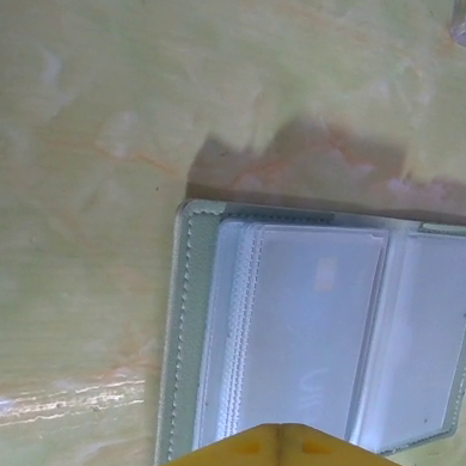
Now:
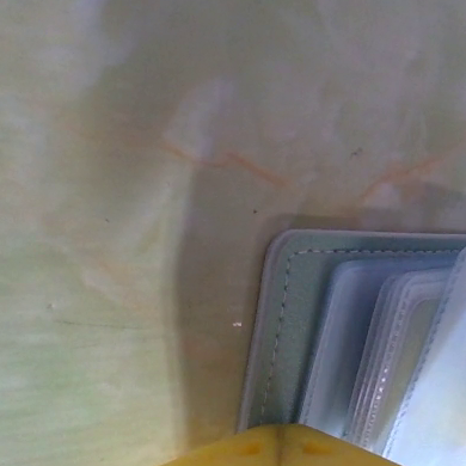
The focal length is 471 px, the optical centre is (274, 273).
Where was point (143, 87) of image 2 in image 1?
[82, 117]
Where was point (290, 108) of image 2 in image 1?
[174, 127]
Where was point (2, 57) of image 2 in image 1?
[6, 103]
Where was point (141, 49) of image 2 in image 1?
[80, 96]
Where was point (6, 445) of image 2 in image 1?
[5, 326]
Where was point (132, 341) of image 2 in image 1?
[81, 266]
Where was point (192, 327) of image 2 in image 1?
[121, 261]
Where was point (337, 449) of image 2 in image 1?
on the gripper
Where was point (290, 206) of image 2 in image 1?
[181, 186]
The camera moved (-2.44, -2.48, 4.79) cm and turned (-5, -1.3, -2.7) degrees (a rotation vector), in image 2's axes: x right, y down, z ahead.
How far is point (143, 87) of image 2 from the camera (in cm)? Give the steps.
Same point in image 1: (82, 117)
Lens distortion: small
Without the rotation = (82, 117) rotated by (5, 1.3, 2.7) degrees = (97, 63)
Disparity in x = 97 - 143 = -46 px
Pixels from centre = 97 - 274 = -177 px
Depth = (focal length * move right - pixels from centre * move ahead) / disparity = (471 * (-2.44) - (-177) * 4.79) / (-46) = (-1149.24 - (-847.83)) / (-46) = -301.41 / (-46) = 6.6 cm
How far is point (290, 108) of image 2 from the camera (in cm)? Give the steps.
Same point in image 1: (174, 127)
Lens distortion: small
Without the rotation = (174, 127) rotated by (5, 1.3, 2.7) degrees = (190, 77)
Disparity in x = 190 - 290 = -100 px
Pixels from centre = 190 - 274 = -84 px
Depth = (focal length * move right - pixels from centre * move ahead) / disparity = (471 * (-2.44) - (-84) * 4.79) / (-100) = (-1149.24 - (-402.36)) / (-100) = -746.88 / (-100) = 7.5 cm
